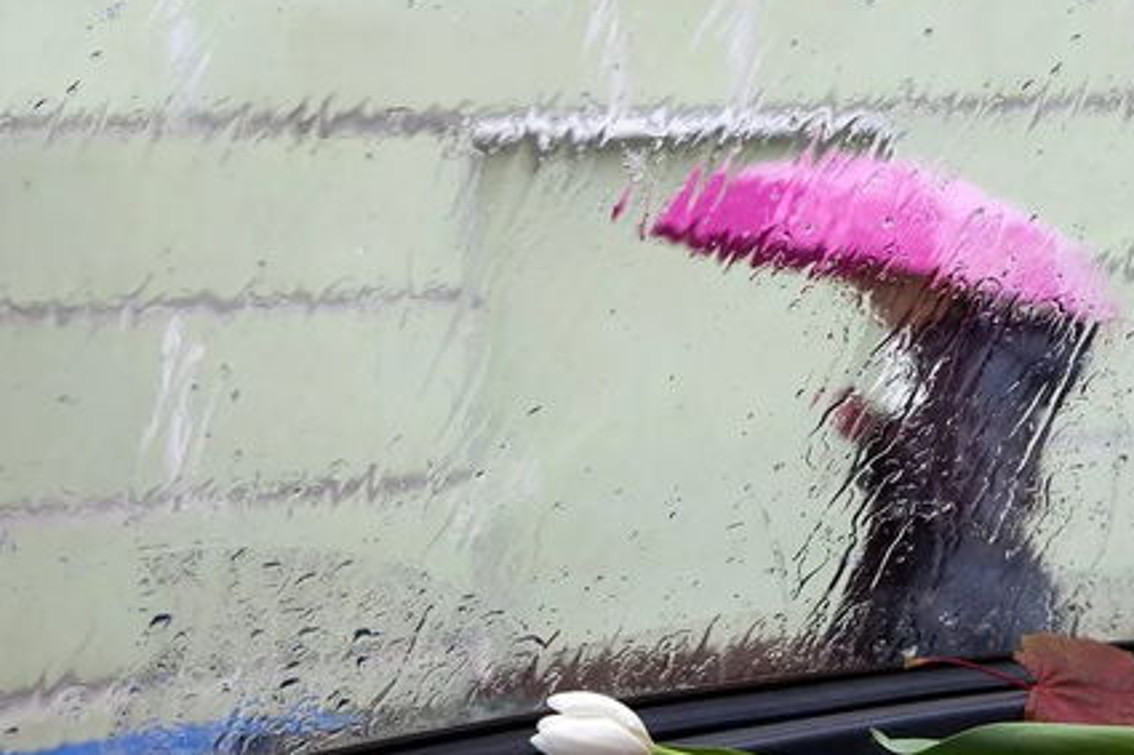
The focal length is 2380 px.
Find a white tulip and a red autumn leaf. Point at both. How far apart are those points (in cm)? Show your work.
White tulip: pixel (593, 734), depth ≈ 110.1 cm
Red autumn leaf: pixel (1108, 686), depth ≈ 121.0 cm
Offset across the image ≈ 25.9 cm
Depth offset = 121.0 - 110.1 = 10.9 cm
Total distance = √(offset across the image² + depth offset²) = √(25.9² + 10.9²) = 28.1 cm
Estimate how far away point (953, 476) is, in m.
1.290
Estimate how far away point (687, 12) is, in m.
1.248
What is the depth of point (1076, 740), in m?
1.108
